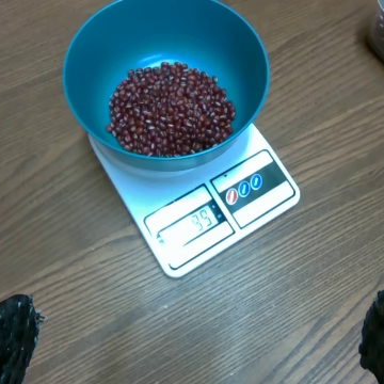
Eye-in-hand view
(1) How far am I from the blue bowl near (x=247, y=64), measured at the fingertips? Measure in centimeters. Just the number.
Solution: 27.3
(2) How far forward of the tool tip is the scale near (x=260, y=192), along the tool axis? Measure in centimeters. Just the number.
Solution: 23.3
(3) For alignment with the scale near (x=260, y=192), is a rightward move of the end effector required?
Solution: Yes.
